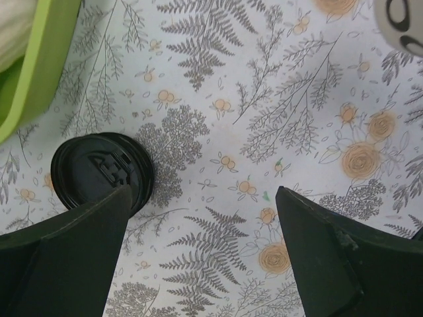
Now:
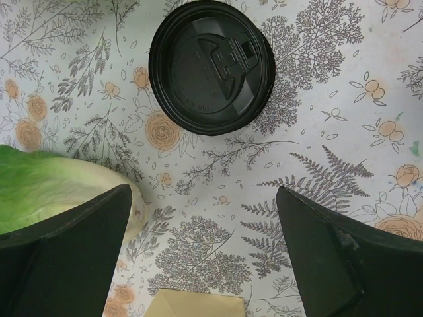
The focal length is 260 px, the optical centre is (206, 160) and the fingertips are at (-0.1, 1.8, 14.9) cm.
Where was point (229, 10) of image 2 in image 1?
[103, 137]
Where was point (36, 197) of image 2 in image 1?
out of view
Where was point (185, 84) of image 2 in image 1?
[86, 188]
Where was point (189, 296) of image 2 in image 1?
out of view
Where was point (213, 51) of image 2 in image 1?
[100, 164]
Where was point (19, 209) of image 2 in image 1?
out of view
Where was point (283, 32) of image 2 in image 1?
[155, 133]
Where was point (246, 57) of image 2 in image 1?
[126, 164]
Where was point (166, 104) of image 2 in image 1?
[73, 204]
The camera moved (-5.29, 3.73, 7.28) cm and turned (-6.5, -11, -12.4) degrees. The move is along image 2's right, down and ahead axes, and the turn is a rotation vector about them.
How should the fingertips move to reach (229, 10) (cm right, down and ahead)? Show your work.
Same point in image 1: (103, 137)
Lens distortion: small
Without the rotation = (103, 137) rotated by (6.5, 11, 12.4) degrees = (166, 93)
Shift in y = 93 - 10 = 83 px
Pixels from centre = 93 - 160 = -67 px
Depth = (focal length × move down - pixels from centre × move ahead) / shift = (260 × 3.73 - (-67) × 7.28) / 83 = (969.8 - (-487.76)) / 83 = 1457.56 / 83 = 17.6 cm
Right of the camera ≈ 1.6 cm
Down from the camera ≈ -10.3 cm
Offset = (right, down, depth) - fingertips = (1.6, -10.3, 17.6) - (-0.1, 1.8, 14.9) = (1.7, -12.1, 2.7) cm
Would closing now pinch that exact spot? no
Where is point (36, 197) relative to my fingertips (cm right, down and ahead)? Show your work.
Same point in image 1: out of view, so can't triangulate
Depth ≈ 23.0 cm
Right of the camera ≈ -15.2 cm
Down from the camera ≈ 3.3 cm
Offset = (right, down, depth) - fingertips = (-15.2, 3.3, 23.0) - (-0.1, 1.8, 14.9) = (-15.1, 1.5, 8.1) cm
Would closing now pinch that exact spot? no
